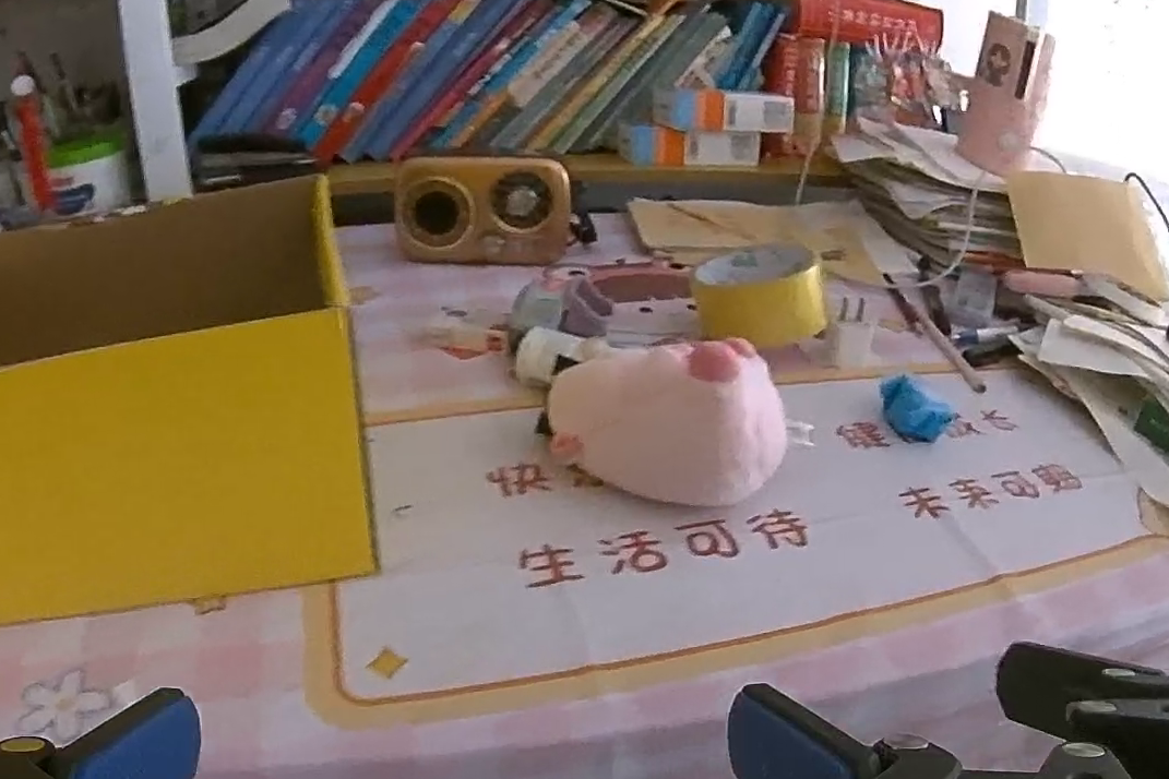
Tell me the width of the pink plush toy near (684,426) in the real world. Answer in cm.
Roughly 6.7cm.
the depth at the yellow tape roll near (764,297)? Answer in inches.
It's roughly 18.0in from the lens.
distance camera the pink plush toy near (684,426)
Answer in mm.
Roughly 323mm.
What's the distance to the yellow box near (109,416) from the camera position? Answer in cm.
That's 26.5cm.
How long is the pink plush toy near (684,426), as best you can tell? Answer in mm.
It's about 105mm long.
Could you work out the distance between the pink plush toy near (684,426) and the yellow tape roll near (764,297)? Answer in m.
Estimated: 0.184m.
